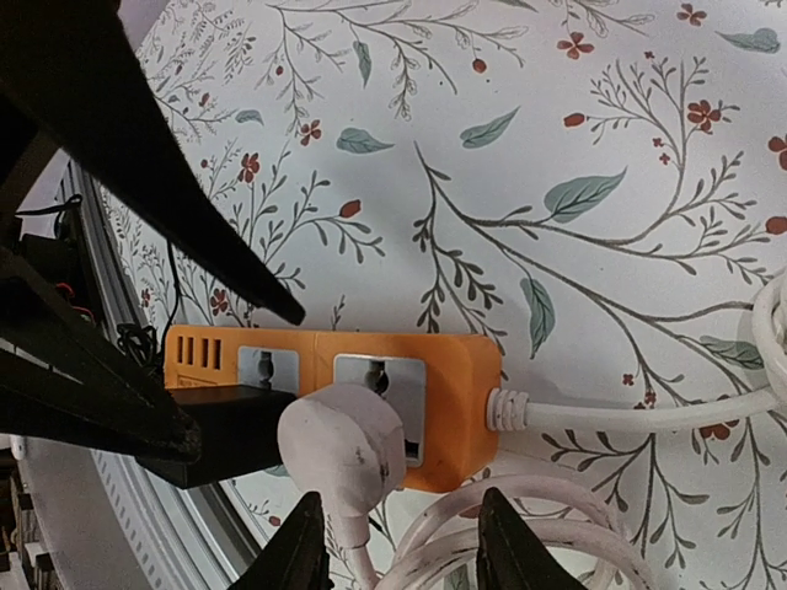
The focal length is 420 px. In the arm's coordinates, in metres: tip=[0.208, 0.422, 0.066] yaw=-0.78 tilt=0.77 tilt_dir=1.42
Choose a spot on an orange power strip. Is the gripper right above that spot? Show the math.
Orange power strip: at (462, 363)
Where the gripper would land: (443, 482)
Offset right in the picture: about 0.007 m
Offset up in the picture: about 0.035 m
Picture right, in the arm's axes = (cos(yaw), sin(yaw)) = (cos(-0.78), sin(-0.78)) = (0.711, -0.703)
Picture up, in the arm's axes = (-sin(yaw), cos(yaw)) = (0.703, 0.711)
Move = offset right * picture right + offset up * picture up = 0.007 * (0.711, -0.703) + 0.035 * (0.703, 0.711) = (0.030, 0.020) m
Target = tip + move = (0.208, 0.422) + (0.030, 0.020) = (0.238, 0.442) m
Distance to move = sqrt(0.030^2 + 0.020^2) = 0.036 m
Lined up (within 0.02 m)? 0.036 >= 0.02, so no
